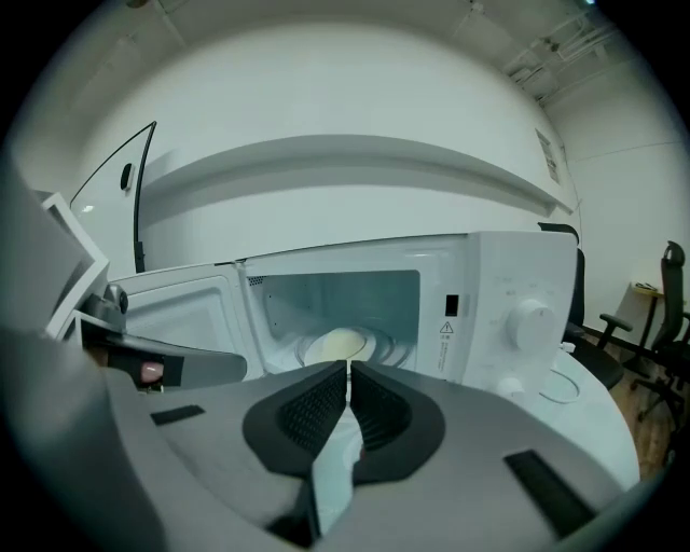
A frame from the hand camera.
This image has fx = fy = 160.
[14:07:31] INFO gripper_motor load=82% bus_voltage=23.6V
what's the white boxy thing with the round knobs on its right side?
it's a microwave.
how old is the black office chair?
can't tell from a photo.
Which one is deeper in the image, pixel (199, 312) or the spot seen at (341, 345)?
The spot seen at (341, 345)
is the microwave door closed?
no, the microwave door is open.
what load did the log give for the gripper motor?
82%
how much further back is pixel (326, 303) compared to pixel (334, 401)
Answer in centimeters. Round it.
42cm
